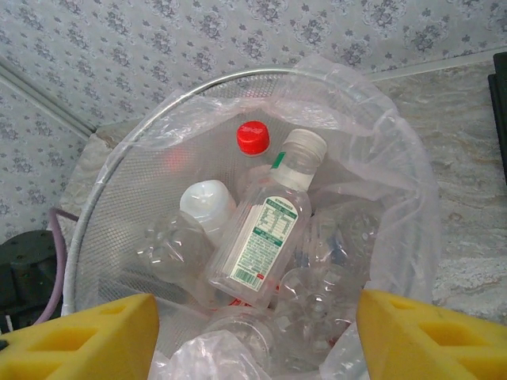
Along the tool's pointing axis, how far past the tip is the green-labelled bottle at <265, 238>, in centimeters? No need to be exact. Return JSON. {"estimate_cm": 14}
